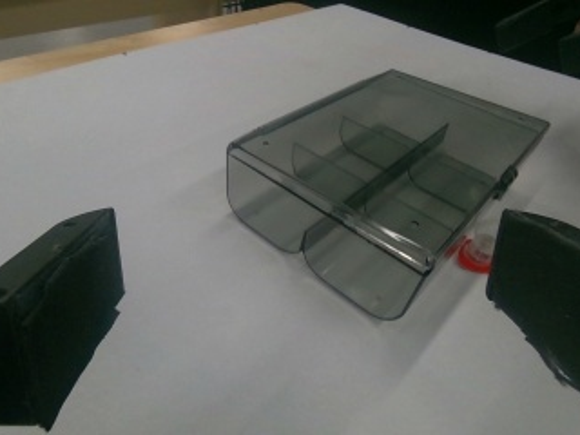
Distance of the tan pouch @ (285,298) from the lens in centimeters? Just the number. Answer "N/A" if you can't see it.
N/A
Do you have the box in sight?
yes
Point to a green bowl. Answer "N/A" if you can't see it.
N/A
